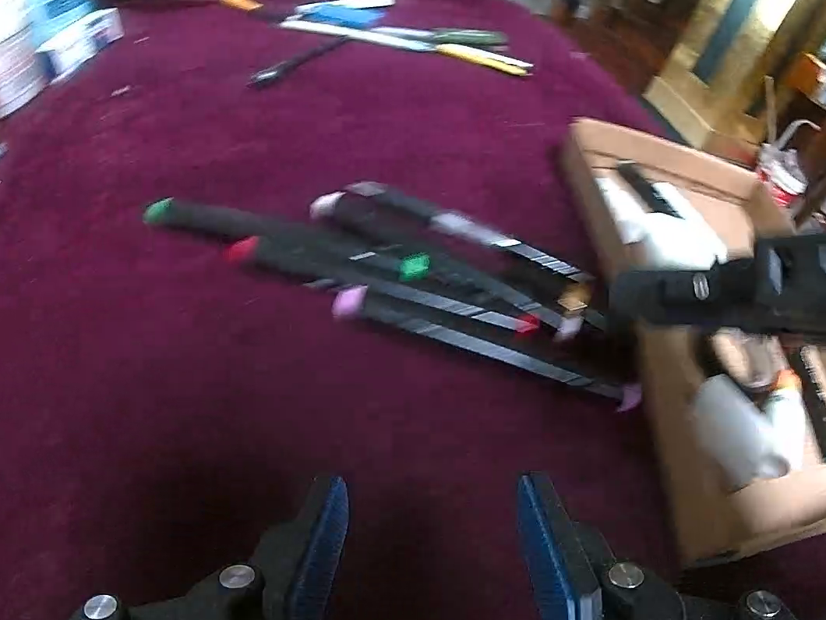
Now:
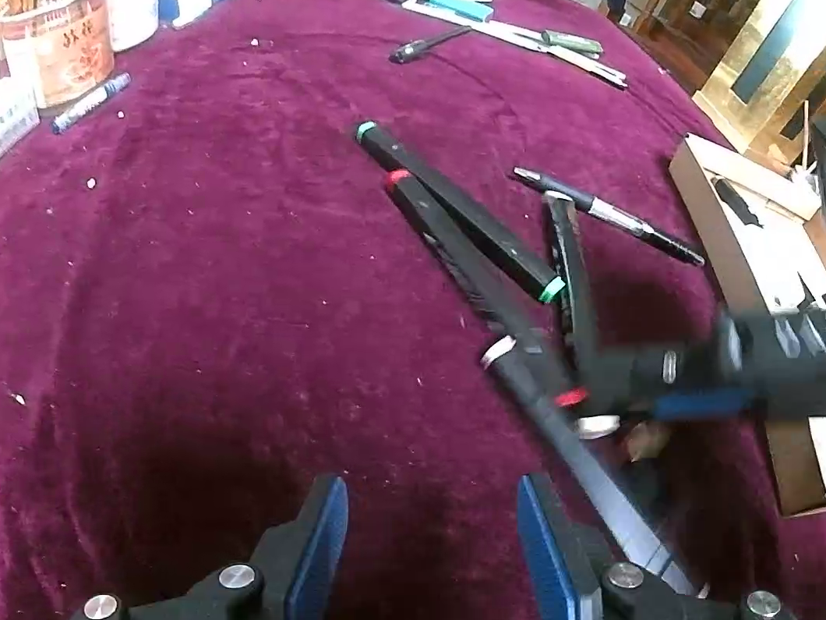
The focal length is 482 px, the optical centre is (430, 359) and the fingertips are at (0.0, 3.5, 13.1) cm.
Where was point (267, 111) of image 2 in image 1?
[110, 166]
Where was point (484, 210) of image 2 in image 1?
[305, 235]
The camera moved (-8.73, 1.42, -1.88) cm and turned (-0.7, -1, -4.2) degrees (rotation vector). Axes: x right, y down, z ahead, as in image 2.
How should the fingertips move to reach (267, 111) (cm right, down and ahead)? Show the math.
Same point in image 1: (110, 166)
Lens distortion: too large to triangulate
Estimated depth ~ 26.0 cm
Right of the camera ~ -10.1 cm
Down from the camera ~ -15.5 cm
Offset = (right, down, depth) - fingertips = (-10.1, -15.5, 26.0) - (0.0, 3.5, 13.1) = (-10.1, -19.0, 12.9) cm
Would closing now pinch that exact spot? no
